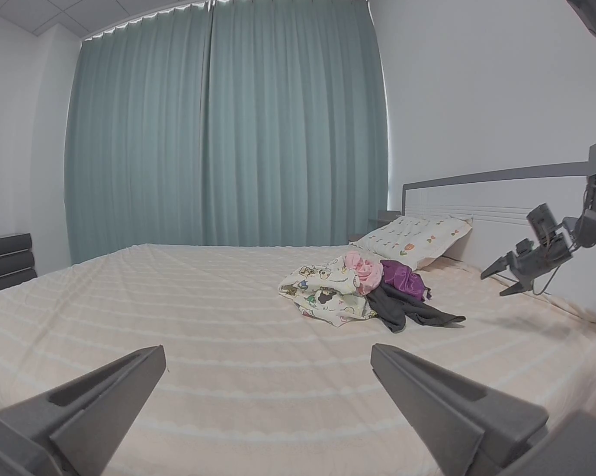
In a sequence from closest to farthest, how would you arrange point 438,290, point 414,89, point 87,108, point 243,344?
point 243,344
point 438,290
point 414,89
point 87,108

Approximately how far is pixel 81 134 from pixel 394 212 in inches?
125.65

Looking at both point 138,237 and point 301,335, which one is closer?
point 301,335

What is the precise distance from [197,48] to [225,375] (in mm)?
2542

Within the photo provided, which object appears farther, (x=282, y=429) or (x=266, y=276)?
(x=266, y=276)

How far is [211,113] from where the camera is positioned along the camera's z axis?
1723mm

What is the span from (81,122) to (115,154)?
0.687 m

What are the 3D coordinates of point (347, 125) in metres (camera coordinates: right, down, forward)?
(0.450, -0.975, 1.844)

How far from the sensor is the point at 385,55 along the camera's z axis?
5.359 feet

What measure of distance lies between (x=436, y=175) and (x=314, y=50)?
5.084 feet

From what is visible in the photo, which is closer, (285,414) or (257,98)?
(285,414)

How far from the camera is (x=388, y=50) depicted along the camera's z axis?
1.569 meters

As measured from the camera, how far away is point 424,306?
0.556 metres

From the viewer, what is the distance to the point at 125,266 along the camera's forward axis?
89.6 cm

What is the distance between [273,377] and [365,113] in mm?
2105

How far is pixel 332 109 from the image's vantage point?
5.940 ft

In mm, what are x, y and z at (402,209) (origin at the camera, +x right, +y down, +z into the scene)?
(788, -210, 1627)

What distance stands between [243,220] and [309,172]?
69.0 cm

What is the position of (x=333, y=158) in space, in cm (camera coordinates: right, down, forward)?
(31.5, -67.8, 188.3)

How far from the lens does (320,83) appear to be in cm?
176.3

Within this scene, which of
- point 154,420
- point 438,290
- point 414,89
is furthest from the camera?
point 414,89

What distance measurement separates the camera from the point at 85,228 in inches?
69.06

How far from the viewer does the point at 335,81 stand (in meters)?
1.770
